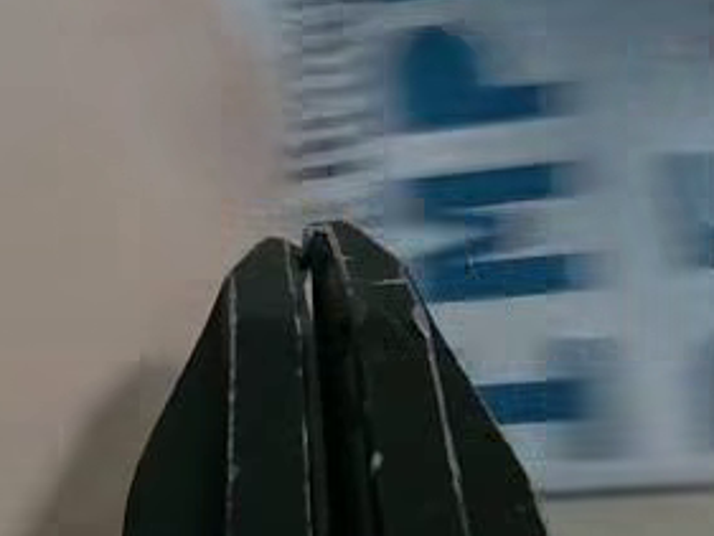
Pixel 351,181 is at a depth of 214 mm.
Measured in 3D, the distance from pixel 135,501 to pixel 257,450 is 9 mm.
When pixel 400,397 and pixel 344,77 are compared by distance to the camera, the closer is pixel 400,397.
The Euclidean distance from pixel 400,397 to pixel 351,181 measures 139 mm.
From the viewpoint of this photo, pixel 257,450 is 74 mm away.
